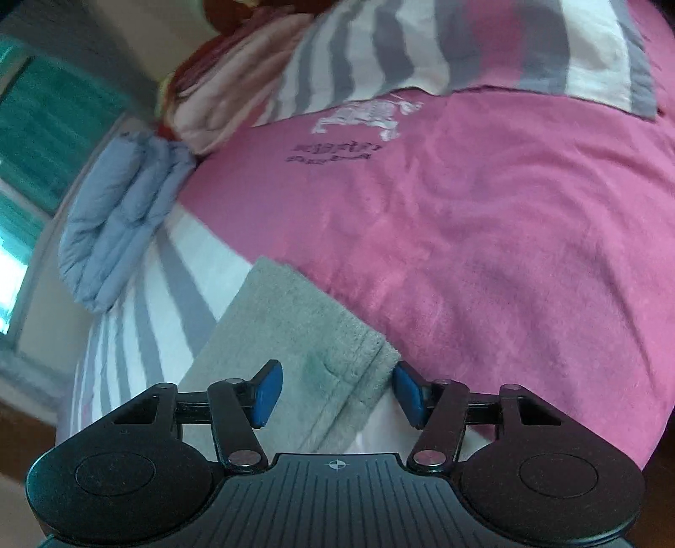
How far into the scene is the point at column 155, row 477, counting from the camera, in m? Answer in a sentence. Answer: From the lens, the point at column 155, row 477 is about 0.045 m away.
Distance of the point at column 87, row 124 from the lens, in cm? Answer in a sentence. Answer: The point at column 87, row 124 appears at a camera distance of 117.5 cm.
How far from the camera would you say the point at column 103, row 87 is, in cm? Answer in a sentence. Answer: The camera sees the point at column 103, row 87 at a depth of 107.7 cm.
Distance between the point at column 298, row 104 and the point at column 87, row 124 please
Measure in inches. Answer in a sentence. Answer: Between the point at column 298, row 104 and the point at column 87, row 124, the distance is 62.6 in.
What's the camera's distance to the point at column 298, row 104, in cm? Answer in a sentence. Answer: The distance from the camera to the point at column 298, row 104 is 47.9 cm.
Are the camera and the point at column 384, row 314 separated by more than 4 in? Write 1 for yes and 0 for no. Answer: 1
